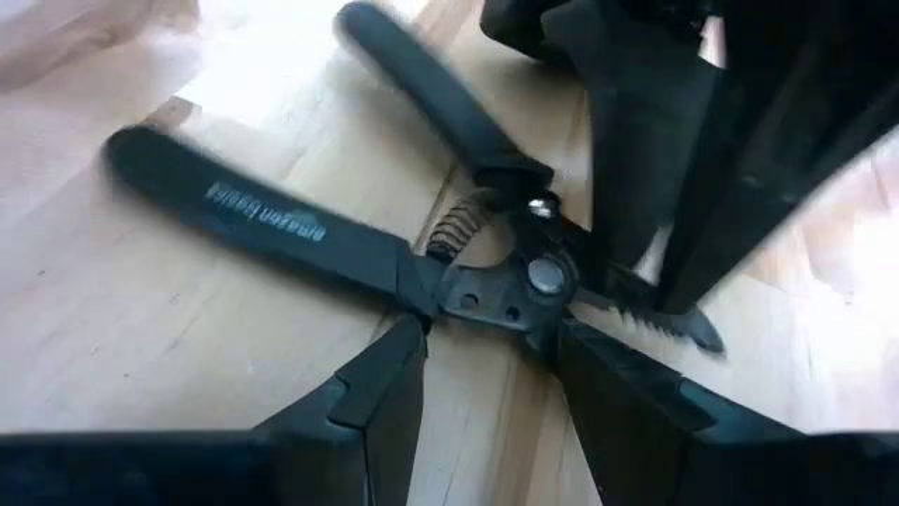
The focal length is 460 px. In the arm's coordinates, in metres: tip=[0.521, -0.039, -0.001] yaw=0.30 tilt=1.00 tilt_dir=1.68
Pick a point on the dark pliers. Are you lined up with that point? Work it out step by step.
Dark pliers: pixel (478, 274)
Spot straight below the gripper: (495, 336)
Gap right in the image ≈ -0.005 m
Gap up in the image ≈ 0.013 m
Image right, in the arm's axes = (cos(yaw), sin(yaw)) = (cos(0.30), sin(0.30)) = (0.955, 0.296)
Image up, in the arm's axes = (-sin(yaw), cos(yaw)) = (-0.296, 0.955)
Move = gap right * image right + gap up * image up = -0.005 * (0.955, 0.296) + 0.013 * (-0.296, 0.955) = (-0.009, 0.011) m
Goal = tip + move = (0.521, -0.039) + (-0.009, 0.011) = (0.512, -0.028) m
Distance to move = sqrt((-0.009)^2 + 0.011^2) = 0.014 m
Lined up (within 0.02 m)? 0.014 < 0.02, so yes
